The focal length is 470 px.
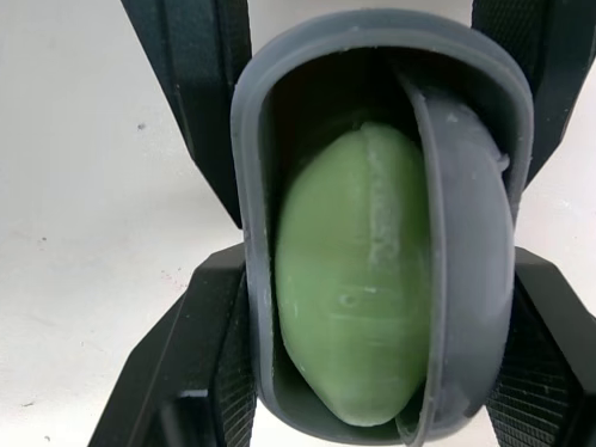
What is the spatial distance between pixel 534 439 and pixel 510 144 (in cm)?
4.1

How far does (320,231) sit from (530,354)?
0.03m

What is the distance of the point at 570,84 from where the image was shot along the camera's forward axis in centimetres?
6.4

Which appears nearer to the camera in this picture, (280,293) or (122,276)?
(280,293)

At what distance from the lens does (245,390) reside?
68 mm

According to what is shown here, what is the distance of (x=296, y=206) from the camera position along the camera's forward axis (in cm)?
6.2

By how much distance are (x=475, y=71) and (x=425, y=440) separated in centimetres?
5.2

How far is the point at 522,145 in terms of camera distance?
6.4 cm

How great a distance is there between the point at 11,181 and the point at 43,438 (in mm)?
83

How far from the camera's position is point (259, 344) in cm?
7.0

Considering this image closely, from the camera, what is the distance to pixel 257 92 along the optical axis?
61 millimetres

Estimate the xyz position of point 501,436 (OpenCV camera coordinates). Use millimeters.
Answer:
(33, 34, 74)

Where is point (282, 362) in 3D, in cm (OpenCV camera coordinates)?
(-0.2, 2.1, 7.2)

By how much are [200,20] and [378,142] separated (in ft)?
0.10

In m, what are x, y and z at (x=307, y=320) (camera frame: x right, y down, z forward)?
(0.001, 0.013, 0.062)

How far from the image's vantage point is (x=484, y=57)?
2.34 inches

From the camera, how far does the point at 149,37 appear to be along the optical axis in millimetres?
64

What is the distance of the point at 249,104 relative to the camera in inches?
2.42

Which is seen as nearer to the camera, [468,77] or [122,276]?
[468,77]

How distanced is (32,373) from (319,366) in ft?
0.42
